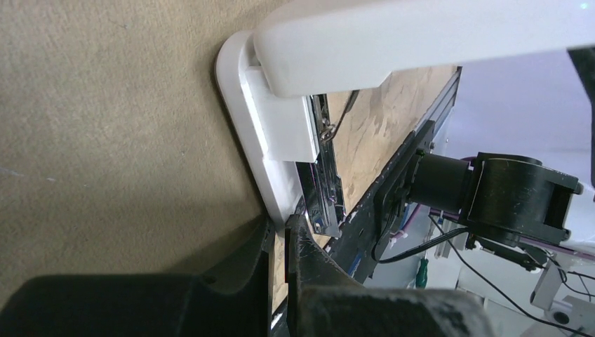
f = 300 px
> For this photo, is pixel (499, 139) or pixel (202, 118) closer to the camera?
pixel (202, 118)
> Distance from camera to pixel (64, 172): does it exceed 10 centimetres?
nope
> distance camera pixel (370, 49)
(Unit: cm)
7.8 centimetres
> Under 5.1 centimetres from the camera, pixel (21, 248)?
nope
